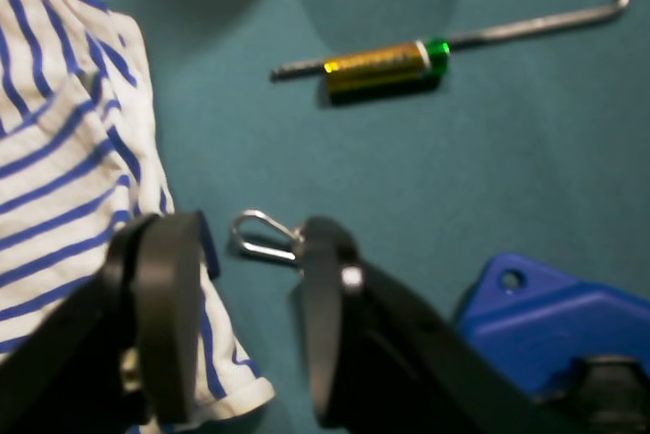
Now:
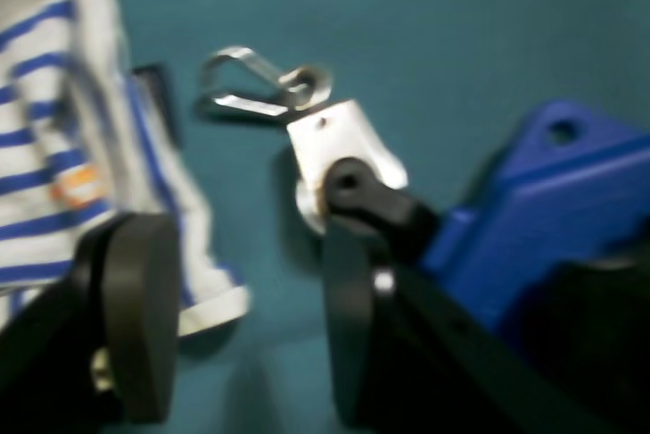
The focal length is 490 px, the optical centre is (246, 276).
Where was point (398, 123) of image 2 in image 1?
[390, 262]
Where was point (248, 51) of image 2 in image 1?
[268, 215]
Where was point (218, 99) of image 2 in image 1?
[246, 243]
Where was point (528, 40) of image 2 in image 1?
[492, 197]
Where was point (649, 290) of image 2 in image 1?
[577, 419]
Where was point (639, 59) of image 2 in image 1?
[586, 210]
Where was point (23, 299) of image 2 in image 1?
hidden
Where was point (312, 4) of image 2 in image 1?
[318, 170]
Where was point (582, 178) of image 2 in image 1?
[530, 320]
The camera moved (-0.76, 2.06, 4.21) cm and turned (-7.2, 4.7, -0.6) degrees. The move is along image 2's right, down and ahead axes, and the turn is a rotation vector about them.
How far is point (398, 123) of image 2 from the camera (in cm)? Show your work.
In image 1: (390, 262)
Lens distortion: small
Without the rotation = (390, 262) rotated by (7.2, -4.7, 0.6) degrees = (349, 202)
Parallax in y = 202 - 123 = 79 px
Pixels from centre = 202 - 276 = -74 px
Depth = (focal length * move down - pixels from centre * move ahead) / parallax = (490 * 2.06 - (-74) * 4.21) / 79 = (1009.4 - (-311.54)) / 79 = 1320.94 / 79 = 16.7 cm
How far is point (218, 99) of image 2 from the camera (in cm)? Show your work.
In image 1: (246, 243)
Lens distortion: small
Without the rotation = (246, 243) rotated by (7.2, -4.7, 0.6) degrees = (206, 180)
Parallax in y = 180 - 99 = 81 px
Pixels from centre = 180 - 276 = -96 px
Depth = (focal length * move down - pixels from centre * move ahead) / parallax = (490 * 2.06 - (-96) * 4.21) / 81 = (1009.4 - (-404.16)) / 81 = 1413.56 / 81 = 17.5 cm
